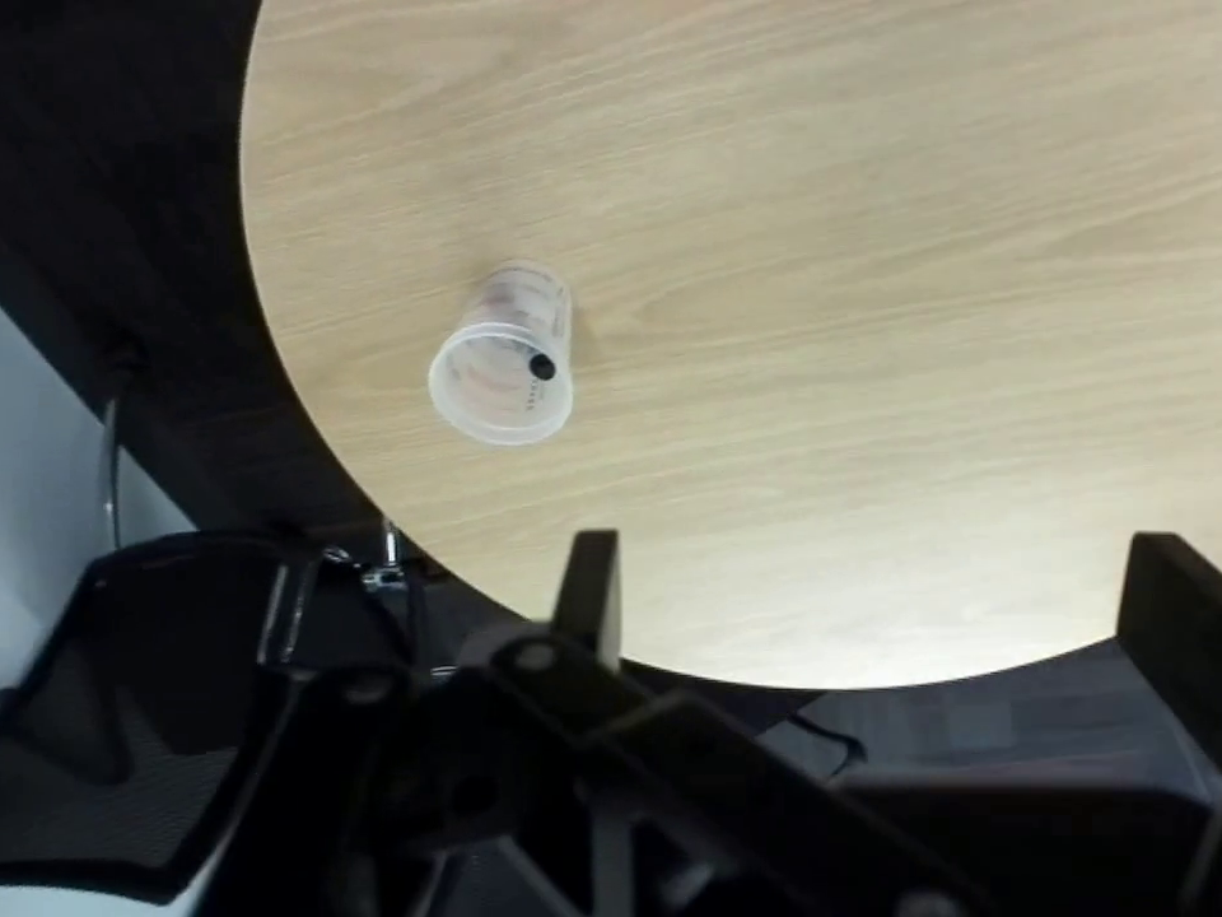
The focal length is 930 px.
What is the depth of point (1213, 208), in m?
0.630
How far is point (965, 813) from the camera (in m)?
0.092
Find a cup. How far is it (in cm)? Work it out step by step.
Pixel: (481, 401)
Edge pixels: (500, 268), (500, 445)
Size in the image = 445 - 268 = 177 px
Actual size: about 12.9 cm
Distance = focal length * actual size / size in the image = 930 * 12.9 / 177 = 67.8 cm
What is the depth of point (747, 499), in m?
0.819
